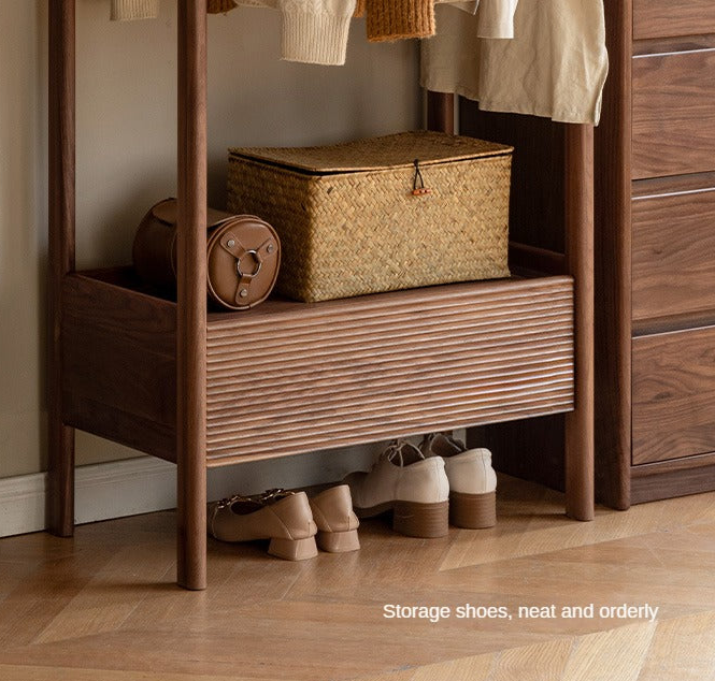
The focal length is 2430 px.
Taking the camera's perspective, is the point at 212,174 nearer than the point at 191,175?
No

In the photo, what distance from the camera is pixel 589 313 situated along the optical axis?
4202mm

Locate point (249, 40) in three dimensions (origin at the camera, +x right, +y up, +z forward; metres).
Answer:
(-0.19, 0.54, 4.37)

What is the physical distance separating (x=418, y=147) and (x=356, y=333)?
0.56 meters

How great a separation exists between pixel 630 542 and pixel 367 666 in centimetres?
92

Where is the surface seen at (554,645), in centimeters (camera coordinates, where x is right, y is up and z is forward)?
(28, -44, 347)

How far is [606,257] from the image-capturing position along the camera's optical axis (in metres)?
4.34

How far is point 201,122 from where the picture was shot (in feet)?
11.6

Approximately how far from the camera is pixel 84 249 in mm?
4215

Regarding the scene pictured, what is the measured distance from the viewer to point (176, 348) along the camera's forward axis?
12.1ft

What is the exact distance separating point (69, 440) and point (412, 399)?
615 mm

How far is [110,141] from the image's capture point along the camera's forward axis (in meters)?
4.20

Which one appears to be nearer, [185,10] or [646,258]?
[185,10]

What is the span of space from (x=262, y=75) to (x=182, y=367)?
912 mm

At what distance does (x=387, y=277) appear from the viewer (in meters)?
4.02

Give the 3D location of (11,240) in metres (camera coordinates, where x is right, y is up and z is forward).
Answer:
(-0.59, 0.17, 4.11)

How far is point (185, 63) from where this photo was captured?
11.6ft

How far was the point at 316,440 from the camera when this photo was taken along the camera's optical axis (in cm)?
386

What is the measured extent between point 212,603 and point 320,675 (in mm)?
442

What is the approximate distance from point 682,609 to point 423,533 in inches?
24.9
